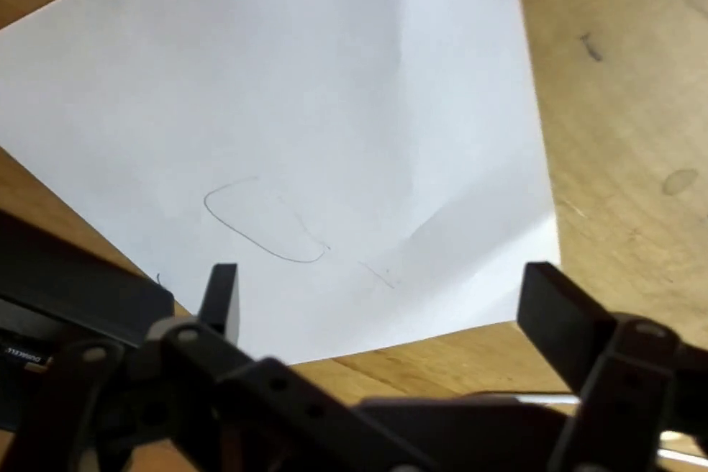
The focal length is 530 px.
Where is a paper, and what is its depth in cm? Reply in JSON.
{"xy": [296, 97], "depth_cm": 21.1}
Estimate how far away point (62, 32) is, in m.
0.19
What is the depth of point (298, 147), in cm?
23.0
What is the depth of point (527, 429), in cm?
8.9
